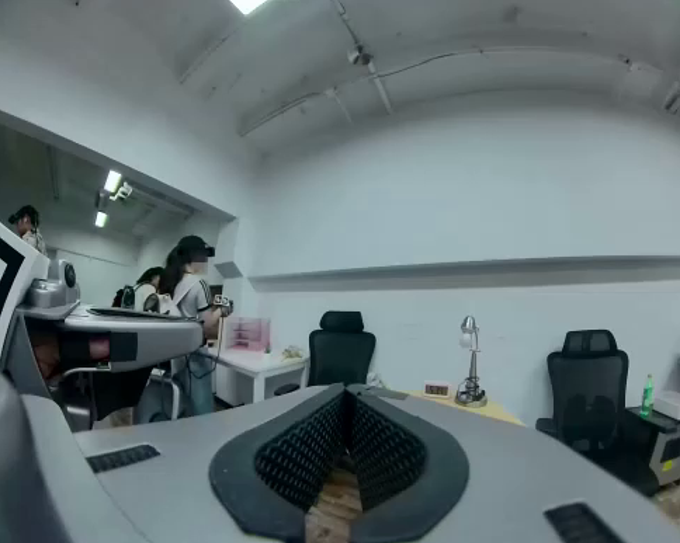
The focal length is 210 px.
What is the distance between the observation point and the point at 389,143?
1.703 meters

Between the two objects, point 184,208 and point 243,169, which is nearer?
point 243,169

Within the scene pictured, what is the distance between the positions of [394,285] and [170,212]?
14.659ft

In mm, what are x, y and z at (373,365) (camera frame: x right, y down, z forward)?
(243, 701, 1480)

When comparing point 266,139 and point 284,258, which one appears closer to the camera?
point 284,258

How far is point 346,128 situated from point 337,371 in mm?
2286

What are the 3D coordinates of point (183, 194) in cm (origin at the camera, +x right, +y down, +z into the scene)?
(-142.8, -71.4, 164.6)

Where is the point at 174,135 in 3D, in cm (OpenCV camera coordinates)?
(-151.5, -126.0, 149.1)

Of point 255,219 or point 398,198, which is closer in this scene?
point 398,198

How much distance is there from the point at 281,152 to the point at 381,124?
1.251 m

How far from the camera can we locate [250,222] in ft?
7.423

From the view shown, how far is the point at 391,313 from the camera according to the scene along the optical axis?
59.61 inches

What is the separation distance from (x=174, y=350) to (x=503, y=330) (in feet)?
5.217

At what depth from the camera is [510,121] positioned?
4.060 feet

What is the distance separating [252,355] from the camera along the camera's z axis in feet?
4.891

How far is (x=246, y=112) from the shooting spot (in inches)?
81.48

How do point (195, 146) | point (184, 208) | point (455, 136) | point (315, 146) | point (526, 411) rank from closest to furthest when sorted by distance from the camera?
1. point (526, 411)
2. point (455, 136)
3. point (195, 146)
4. point (315, 146)
5. point (184, 208)

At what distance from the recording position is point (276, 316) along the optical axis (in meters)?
2.017

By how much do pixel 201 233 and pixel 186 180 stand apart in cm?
157.8

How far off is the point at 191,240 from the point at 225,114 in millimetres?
1825

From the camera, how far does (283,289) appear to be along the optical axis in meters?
2.047

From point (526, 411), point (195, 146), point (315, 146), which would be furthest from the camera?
point (315, 146)

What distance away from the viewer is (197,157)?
1718 millimetres
